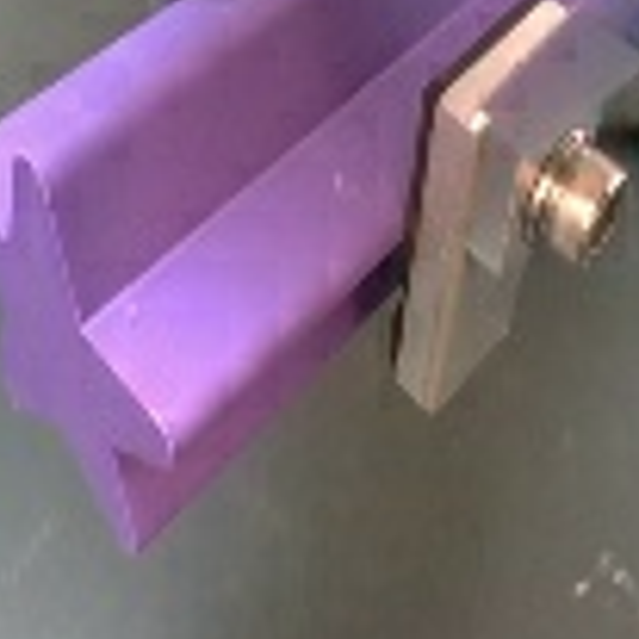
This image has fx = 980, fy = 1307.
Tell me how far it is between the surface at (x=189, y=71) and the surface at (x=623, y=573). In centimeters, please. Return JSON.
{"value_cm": 15.2}
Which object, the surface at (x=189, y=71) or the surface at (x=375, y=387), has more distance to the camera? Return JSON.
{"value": "surface at (x=375, y=387)"}
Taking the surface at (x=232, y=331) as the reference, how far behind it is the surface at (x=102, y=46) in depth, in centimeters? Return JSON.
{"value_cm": 15.5}
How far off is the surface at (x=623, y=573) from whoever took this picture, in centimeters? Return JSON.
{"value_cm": 22.8}
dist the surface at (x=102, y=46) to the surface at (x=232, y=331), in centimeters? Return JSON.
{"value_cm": 17.2}
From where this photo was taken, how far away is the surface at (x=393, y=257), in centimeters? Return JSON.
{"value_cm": 13.0}
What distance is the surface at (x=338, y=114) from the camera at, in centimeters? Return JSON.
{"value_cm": 14.5}
